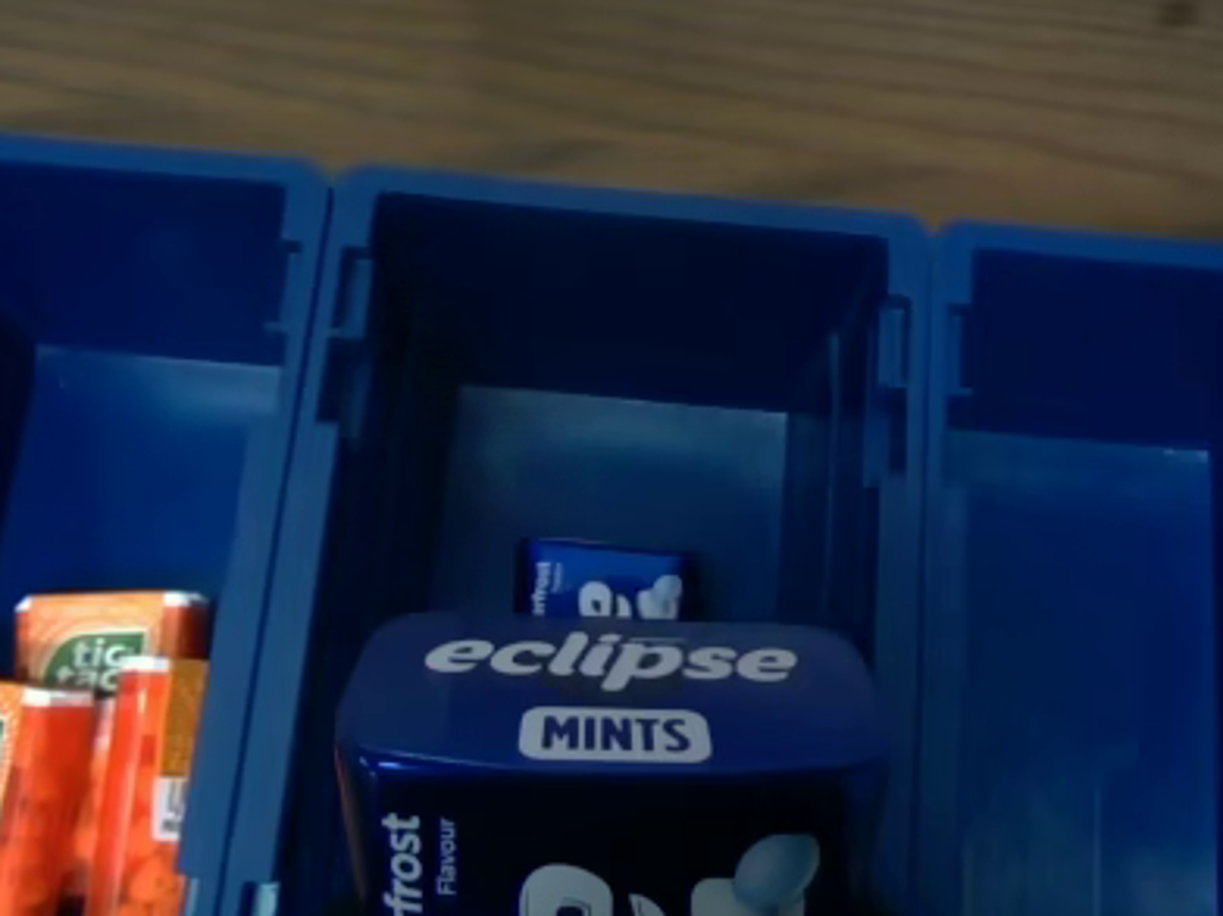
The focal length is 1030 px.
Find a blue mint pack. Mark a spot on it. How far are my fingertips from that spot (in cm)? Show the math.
Where the fingertips would meet: pixel (632, 874), depth ≈ 9.9 cm
Blue mint pack: pixel (608, 833), depth ≈ 6.8 cm
Forward = object depth − fingertip depth = 6.8 − 9.9 = -3.1 cm
Right of the fingertips ≈ -0.2 cm
Down from the fingertips ≈ -1.2 cm
Straight-line distance = √(forward² + right² + down²) = √((-3.1)² + (-0.2)² + (-1.2)²) = 3.3 cm
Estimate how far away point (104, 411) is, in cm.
24.1
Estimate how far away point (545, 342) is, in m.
0.22
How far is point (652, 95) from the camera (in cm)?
26.7
